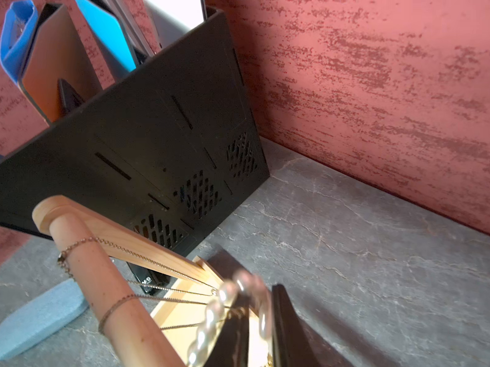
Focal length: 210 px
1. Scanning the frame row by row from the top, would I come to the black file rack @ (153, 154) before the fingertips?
Yes
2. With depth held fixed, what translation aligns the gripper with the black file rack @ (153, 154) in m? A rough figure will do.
Left: 0.11 m, then up: 0.01 m
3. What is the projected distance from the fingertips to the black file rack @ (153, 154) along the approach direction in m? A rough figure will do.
Approximately 0.15 m
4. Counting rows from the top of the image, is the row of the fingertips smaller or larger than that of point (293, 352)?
Smaller
